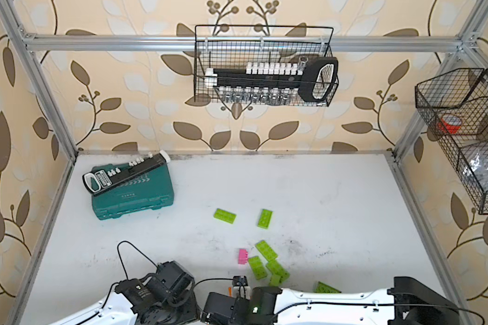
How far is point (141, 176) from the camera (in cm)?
109.2
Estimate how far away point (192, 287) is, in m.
0.690
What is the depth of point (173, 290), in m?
0.671
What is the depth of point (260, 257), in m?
0.971
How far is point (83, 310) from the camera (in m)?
0.531
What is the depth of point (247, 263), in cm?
96.4
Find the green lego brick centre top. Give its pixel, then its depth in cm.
(263, 247), 99.3 cm
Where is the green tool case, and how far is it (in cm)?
(142, 183), 107.9 cm
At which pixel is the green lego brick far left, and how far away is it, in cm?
(229, 217), 105.6 cm
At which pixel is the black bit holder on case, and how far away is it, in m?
(94, 180), 1.071 m
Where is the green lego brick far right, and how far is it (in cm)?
(264, 220), 104.7 cm
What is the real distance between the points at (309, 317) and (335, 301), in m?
0.048
